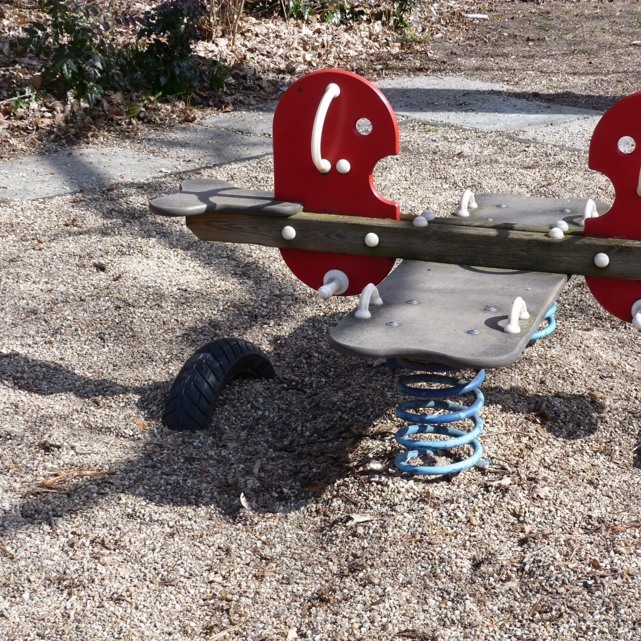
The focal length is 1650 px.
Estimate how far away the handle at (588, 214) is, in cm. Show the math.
Edge pixels: (591, 199), (582, 226)
Real span ≈ 7.9 cm
Span in the image = sqrt((591 - 582)^2 + (226 - 199)^2) = 28 px
Depth = focal length * real span / span in the image = 1650 * 7.9 / 28 = 465.5 cm
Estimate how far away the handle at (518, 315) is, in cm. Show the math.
Edge pixels: (521, 297), (508, 333)
Real span ≈ 8.6 cm
Span in the image = sqrt((521 - 508)^2 + (333 - 297)^2) = 38 px
Depth = focal length * real span / span in the image = 1650 * 8.6 / 38 = 373.4 cm
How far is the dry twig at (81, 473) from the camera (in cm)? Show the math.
Edge pixels: (39, 486), (113, 471)
Real span ≈ 17.4 cm
Span in the image = sqrt((113 - 39)^2 + (486 - 471)^2) = 76 px
Depth = focal length * real span / span in the image = 1650 * 17.4 / 76 = 377.8 cm
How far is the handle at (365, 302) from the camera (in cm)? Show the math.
Edge pixels: (373, 284), (362, 318)
Real span ≈ 8.4 cm
Span in the image = sqrt((373 - 362)^2 + (318 - 284)^2) = 36 px
Depth = focal length * real span / span in the image = 1650 * 8.4 / 36 = 385.0 cm
